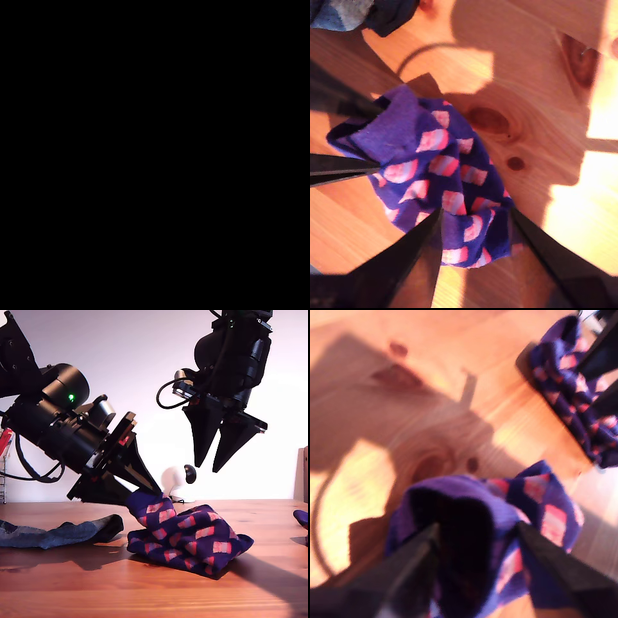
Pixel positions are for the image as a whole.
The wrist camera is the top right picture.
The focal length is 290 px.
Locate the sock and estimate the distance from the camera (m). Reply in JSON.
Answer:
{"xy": [434, 166], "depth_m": 0.200}

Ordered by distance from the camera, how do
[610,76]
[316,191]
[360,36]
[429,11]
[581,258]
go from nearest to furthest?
1. [581,258]
2. [610,76]
3. [429,11]
4. [360,36]
5. [316,191]

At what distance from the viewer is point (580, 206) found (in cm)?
22.6

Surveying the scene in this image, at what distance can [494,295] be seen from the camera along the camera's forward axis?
0.265 m

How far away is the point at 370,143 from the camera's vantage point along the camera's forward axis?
0.557ft

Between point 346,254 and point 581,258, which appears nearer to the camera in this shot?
point 581,258

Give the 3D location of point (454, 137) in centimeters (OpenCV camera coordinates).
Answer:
(-0.7, -1.2, 21.2)

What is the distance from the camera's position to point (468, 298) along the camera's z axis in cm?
27.4

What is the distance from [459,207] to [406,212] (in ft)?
0.116

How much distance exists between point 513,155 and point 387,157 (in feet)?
0.337

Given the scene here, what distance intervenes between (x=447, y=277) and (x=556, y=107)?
0.183m

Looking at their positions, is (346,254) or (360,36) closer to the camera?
(360,36)

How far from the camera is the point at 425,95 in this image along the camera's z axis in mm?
246

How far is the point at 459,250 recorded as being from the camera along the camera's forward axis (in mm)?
201

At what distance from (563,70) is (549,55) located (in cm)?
1.4

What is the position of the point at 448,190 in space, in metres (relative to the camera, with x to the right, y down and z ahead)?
(-0.011, 0.024, 0.196)

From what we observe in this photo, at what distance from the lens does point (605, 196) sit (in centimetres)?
21.9

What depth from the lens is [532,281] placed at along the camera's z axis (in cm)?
9.5
